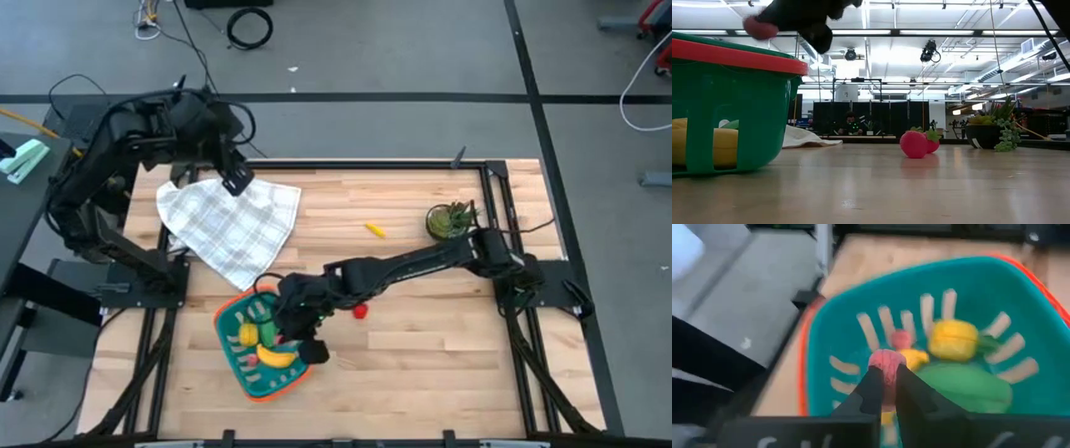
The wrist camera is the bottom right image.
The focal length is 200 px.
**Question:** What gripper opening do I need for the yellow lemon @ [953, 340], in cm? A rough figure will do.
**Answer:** 5 cm

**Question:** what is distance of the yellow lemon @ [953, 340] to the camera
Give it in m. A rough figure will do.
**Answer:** 0.22 m

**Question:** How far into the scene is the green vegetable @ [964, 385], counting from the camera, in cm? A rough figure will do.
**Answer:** 20 cm

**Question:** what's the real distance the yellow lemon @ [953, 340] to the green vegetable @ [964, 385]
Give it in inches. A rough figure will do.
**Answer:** 2 in

